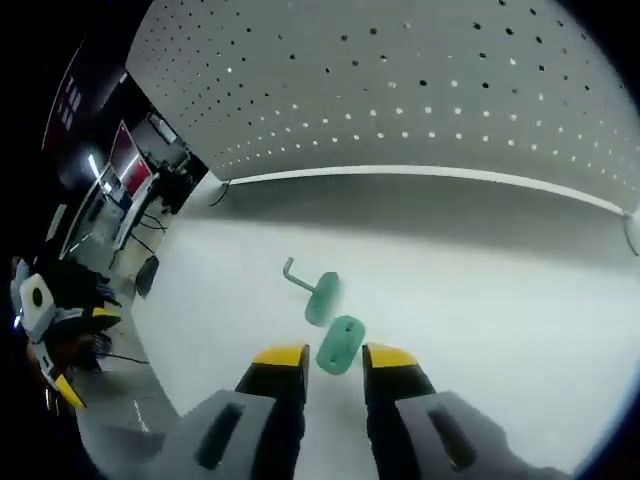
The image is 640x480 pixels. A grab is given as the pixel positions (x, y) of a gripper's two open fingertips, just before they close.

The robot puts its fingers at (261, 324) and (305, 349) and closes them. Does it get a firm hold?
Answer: No

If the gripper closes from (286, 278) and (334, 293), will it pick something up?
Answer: Yes

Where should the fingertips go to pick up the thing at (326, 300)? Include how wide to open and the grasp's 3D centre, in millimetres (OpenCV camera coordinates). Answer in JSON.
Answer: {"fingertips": [[298, 305], [325, 266]], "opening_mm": 39, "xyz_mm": [-16, 32, 169]}

